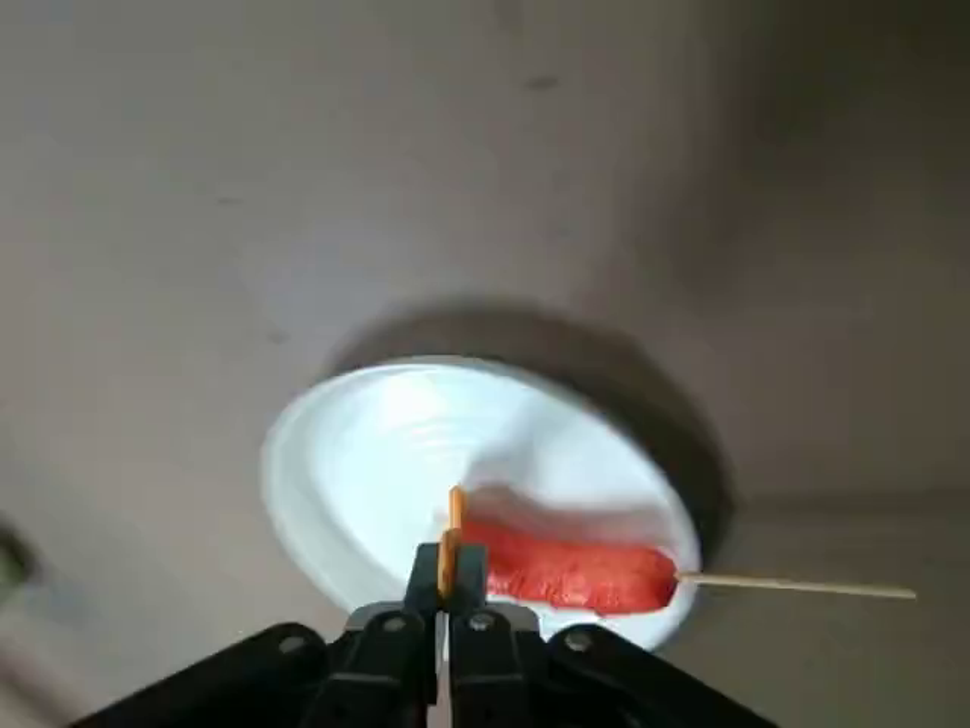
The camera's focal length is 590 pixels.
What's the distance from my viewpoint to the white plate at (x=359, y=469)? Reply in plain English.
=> Relative to the camera, the white plate at (x=359, y=469) sits at a depth of 262 millimeters.
